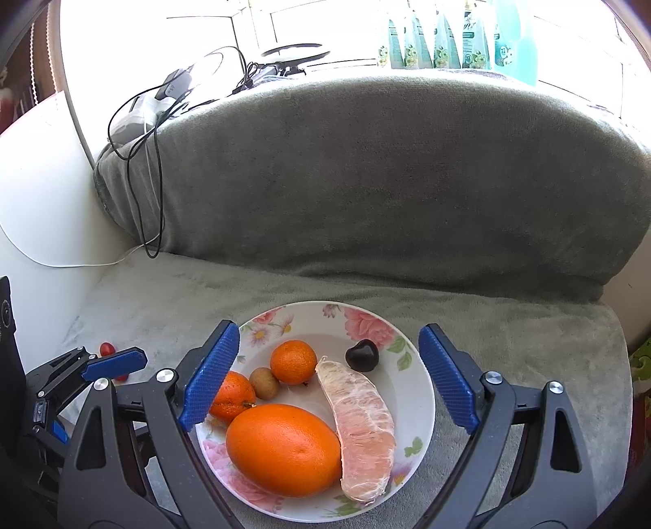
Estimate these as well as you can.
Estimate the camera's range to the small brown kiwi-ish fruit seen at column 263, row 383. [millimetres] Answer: Roughly 174 mm.
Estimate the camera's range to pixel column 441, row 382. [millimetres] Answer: Roughly 83 mm.
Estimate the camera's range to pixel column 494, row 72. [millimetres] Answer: Roughly 156 mm.
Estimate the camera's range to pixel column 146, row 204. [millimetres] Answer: Roughly 319 mm.
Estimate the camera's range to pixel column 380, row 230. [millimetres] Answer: Roughly 231 mm.
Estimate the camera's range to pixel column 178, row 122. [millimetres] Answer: Roughly 210 mm.
